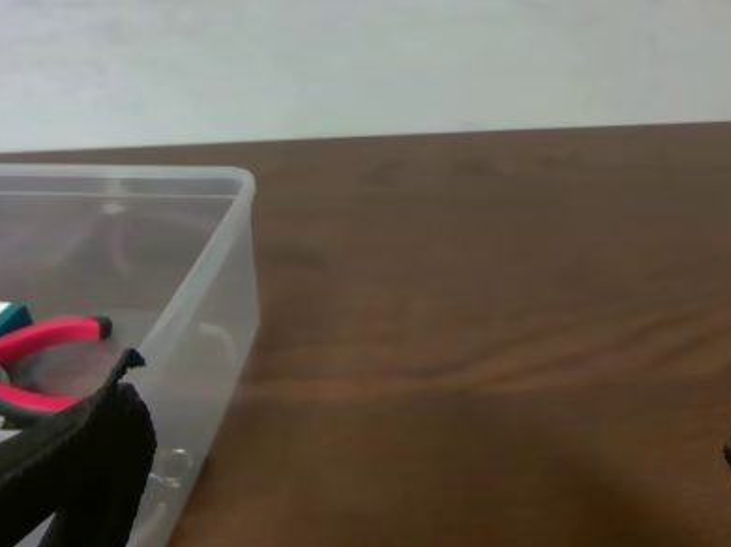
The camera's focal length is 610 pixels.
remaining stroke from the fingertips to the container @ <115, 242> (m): 0.258
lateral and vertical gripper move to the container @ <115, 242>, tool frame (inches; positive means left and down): (+7.9, +4.0)
